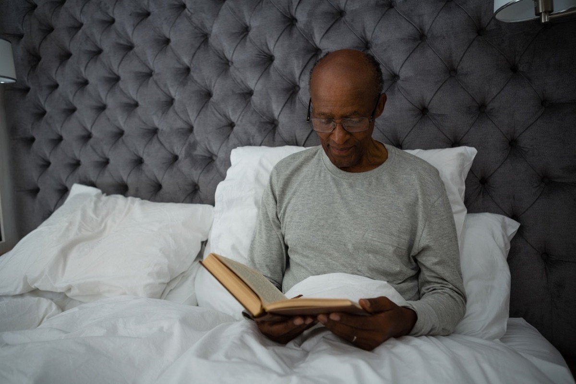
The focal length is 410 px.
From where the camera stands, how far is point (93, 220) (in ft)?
4.56

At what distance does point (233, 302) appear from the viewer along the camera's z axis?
111 cm

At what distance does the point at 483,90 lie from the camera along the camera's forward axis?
121 cm

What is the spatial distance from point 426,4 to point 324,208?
2.40 feet

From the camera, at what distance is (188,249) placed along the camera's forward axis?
1283mm

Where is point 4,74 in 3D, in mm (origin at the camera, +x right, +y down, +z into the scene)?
(-1049, -435, 1498)

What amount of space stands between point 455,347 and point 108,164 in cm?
144

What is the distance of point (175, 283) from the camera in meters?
1.26

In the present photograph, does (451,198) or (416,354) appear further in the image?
(451,198)

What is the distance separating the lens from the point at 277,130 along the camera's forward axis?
1.43m

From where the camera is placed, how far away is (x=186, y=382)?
2.14 feet

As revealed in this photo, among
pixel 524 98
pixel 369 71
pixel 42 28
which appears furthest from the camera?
pixel 42 28

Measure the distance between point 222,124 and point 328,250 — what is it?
71 centimetres

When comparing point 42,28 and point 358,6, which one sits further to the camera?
point 42,28

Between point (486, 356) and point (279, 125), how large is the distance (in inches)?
37.5

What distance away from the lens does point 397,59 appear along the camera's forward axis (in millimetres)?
1274

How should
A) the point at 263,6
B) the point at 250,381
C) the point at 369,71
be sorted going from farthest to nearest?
the point at 263,6 > the point at 369,71 > the point at 250,381

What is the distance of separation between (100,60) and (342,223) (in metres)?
1.25

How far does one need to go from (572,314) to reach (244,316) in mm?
923

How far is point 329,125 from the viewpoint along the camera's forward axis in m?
0.96

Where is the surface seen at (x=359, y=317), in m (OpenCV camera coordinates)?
(0.13, 0.22, 0.73)

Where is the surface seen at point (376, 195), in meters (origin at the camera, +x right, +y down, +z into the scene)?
(0.22, 0.01, 1.00)

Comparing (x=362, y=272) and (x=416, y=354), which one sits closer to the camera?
(x=416, y=354)
